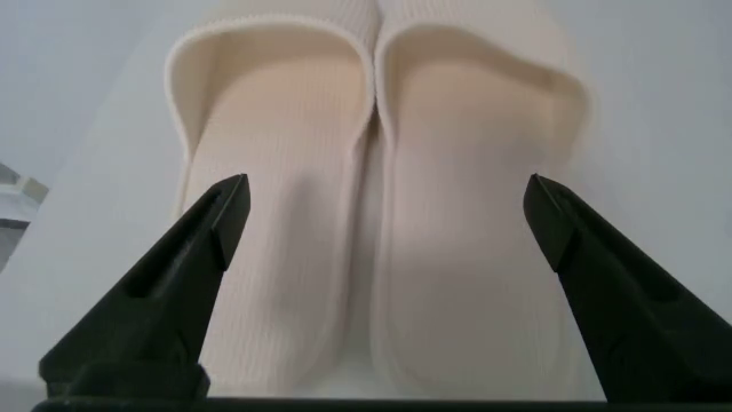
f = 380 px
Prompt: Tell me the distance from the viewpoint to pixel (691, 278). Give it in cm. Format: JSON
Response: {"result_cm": 15.4}

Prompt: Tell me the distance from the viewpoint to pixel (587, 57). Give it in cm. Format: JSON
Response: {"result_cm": 21.9}

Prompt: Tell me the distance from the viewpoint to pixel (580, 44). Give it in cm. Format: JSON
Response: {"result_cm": 21.9}

